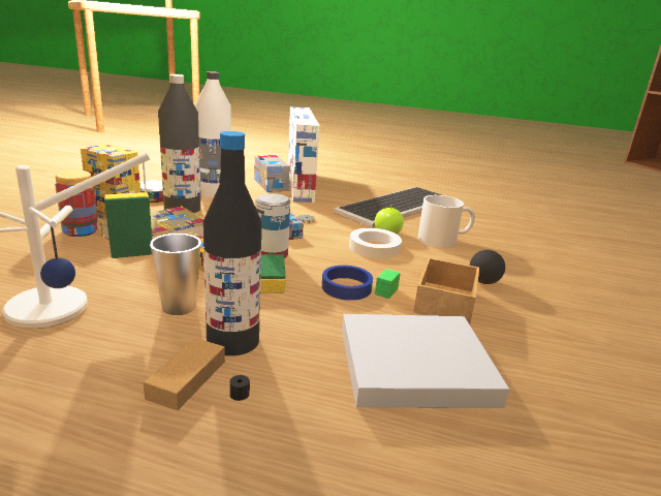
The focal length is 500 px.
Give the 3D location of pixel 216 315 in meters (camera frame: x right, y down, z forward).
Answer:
(-0.154, 0.091, 0.672)

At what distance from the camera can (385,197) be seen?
137.7cm

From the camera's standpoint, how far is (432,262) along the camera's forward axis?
3.040 ft

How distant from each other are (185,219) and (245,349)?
1.540 ft

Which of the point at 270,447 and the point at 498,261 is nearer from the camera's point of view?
the point at 270,447

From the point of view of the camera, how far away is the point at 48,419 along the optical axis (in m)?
0.562

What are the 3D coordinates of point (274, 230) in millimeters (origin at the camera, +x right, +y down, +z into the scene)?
(-108, -33, 953)

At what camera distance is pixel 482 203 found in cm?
145.6

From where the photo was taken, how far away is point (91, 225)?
102.5 cm

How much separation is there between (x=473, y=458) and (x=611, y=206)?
125.6cm

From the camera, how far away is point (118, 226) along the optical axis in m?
0.732

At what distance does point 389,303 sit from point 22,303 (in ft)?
1.904

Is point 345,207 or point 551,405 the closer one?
point 551,405

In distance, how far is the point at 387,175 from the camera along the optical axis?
166.8 cm

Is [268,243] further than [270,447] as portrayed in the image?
Yes

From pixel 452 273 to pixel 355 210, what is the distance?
0.400 m

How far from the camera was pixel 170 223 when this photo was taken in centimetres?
104.6
